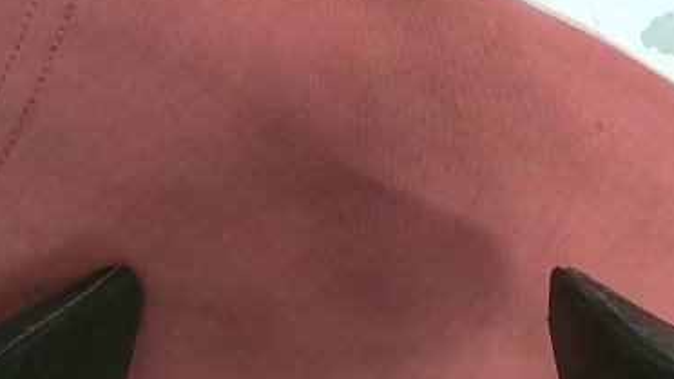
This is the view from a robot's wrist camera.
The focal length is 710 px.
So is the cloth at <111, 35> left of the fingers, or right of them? left
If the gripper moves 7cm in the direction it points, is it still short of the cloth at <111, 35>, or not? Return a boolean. false
